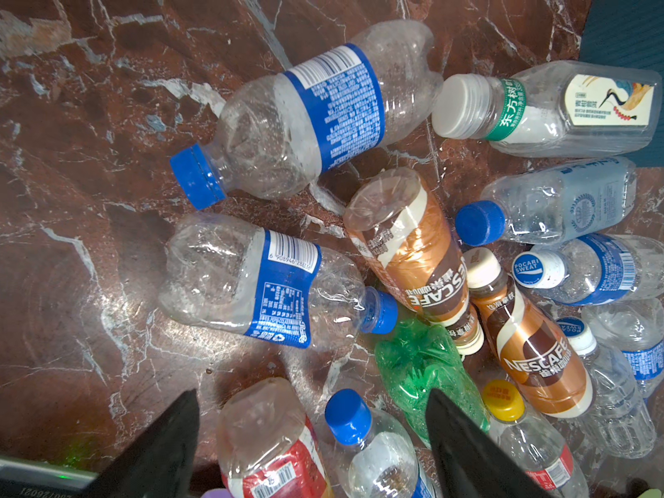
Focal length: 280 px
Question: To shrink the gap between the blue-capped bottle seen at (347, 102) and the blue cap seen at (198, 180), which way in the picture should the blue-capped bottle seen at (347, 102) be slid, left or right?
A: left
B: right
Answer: A

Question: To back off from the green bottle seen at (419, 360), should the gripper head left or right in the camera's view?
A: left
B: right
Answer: A

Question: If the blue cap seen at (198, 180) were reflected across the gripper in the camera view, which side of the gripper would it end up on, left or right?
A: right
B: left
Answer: A

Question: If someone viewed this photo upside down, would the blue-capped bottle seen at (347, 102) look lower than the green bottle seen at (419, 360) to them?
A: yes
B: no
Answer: A

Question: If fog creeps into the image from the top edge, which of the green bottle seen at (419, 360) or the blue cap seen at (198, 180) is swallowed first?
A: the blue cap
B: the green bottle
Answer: A

